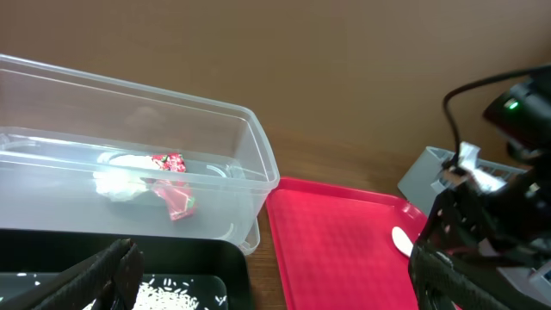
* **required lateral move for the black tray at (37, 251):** left
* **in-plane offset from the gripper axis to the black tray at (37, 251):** 18.8 centimetres left / 9.1 centimetres down
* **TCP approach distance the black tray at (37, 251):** 9.1 centimetres
